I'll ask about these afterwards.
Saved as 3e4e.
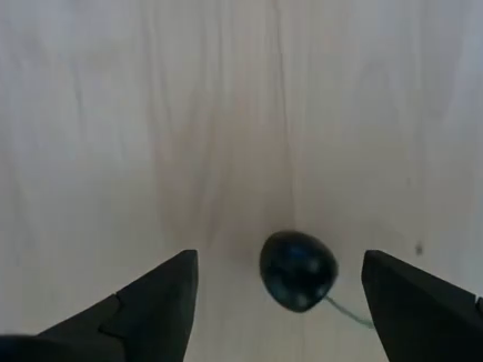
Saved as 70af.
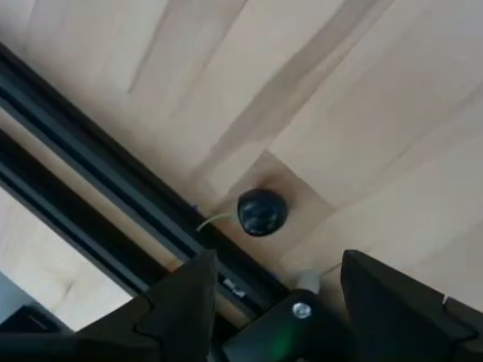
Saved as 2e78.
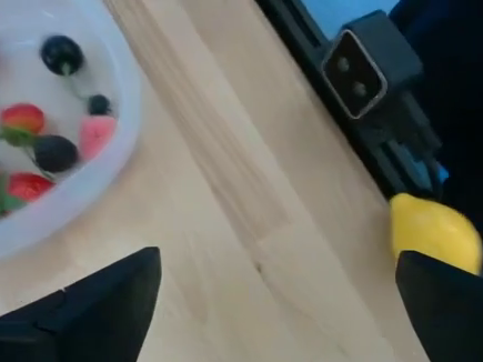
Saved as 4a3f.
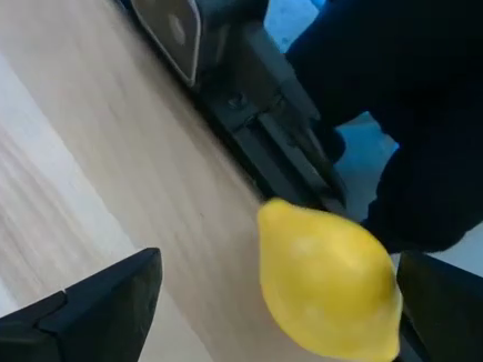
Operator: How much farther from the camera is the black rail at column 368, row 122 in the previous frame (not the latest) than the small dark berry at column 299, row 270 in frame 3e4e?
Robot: 124 mm
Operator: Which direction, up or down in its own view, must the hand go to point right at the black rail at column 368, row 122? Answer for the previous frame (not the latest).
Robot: Up
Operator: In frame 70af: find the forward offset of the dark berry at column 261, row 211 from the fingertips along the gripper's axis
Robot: 49 mm
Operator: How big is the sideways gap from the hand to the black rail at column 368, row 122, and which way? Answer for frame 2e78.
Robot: Right by 73 mm
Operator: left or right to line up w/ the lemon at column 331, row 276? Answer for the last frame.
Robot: Right
